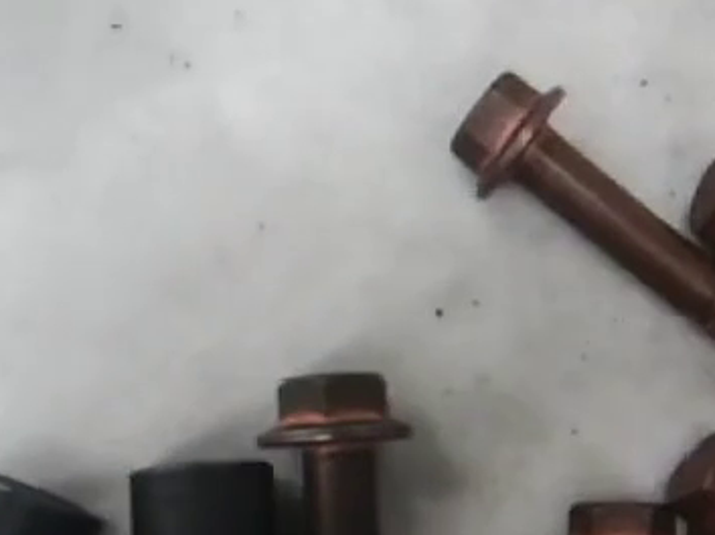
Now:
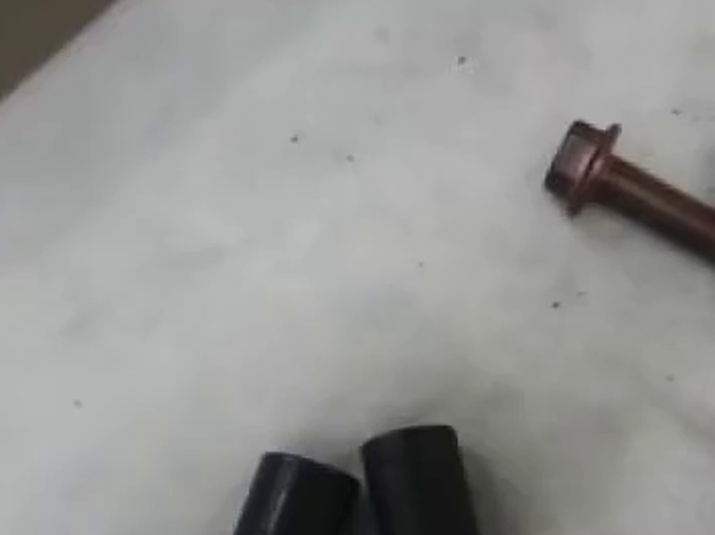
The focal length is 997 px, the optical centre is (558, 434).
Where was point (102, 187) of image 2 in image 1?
out of view
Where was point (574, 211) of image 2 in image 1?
[485, 191]
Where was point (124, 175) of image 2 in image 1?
out of view
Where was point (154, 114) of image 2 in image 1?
out of view
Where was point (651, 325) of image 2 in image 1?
[561, 360]
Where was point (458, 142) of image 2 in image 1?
[346, 69]
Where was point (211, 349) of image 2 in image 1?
out of view
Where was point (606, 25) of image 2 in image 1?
out of view
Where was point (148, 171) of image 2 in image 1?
out of view
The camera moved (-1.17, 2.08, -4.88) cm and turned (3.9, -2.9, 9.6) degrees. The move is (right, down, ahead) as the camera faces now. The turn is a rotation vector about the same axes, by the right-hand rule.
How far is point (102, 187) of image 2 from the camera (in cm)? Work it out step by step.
Same point in image 1: out of view, so can't triangulate
Estimated depth ≈ 19.3 cm
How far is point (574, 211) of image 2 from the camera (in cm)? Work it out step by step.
Same point in image 1: (485, 191)
Lens distortion: small
With the camera's turn undone = (485, 191) rotated by (-3.9, 2.9, -9.6) degrees = (503, 273)
Shift in x = 503 − 574 = -71 px
Pixels from centre = 503 − 558 = -55 px
Depth = (focal length × move right − pixels from centre × move ahead) / shift = (997 × (-1.17) − (-55) × (-4.88)) / (-71) = (-1166.49 − 268.4) / (-71) = -1434.89 / (-71) = 20.2 cm
